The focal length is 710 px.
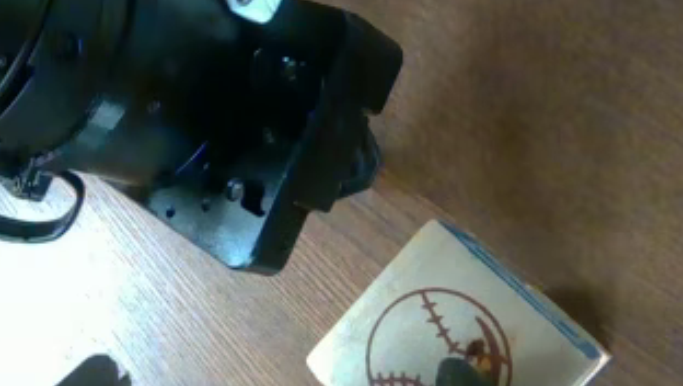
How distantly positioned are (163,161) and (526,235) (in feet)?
0.438

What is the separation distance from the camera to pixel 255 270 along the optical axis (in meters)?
0.170

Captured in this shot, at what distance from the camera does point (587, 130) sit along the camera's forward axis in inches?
9.85

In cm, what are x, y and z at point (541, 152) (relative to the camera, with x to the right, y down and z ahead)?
(6.9, -1.5, 25.4)

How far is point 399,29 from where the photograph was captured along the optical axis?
0.283m

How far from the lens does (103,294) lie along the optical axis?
0.307 m

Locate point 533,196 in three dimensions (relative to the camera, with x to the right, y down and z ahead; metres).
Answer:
(0.065, 0.001, 0.252)

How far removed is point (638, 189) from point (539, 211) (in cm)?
3.1

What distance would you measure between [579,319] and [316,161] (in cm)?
11.6

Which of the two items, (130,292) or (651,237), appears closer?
(651,237)

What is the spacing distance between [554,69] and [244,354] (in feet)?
0.515

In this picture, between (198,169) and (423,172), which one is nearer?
(198,169)

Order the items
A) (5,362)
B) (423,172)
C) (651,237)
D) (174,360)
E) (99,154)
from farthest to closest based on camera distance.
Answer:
(5,362) → (174,360) → (423,172) → (651,237) → (99,154)

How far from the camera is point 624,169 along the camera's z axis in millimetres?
243

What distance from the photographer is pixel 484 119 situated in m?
0.263

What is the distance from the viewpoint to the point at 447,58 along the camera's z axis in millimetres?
274

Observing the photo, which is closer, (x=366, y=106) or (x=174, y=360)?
(x=366, y=106)

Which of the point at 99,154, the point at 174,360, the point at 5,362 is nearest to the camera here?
the point at 99,154

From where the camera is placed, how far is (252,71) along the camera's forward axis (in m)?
0.174

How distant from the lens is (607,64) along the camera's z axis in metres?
0.252

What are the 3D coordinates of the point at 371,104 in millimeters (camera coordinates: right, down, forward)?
(7, -23, 180)

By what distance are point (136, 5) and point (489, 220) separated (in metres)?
0.152

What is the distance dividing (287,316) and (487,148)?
0.098m
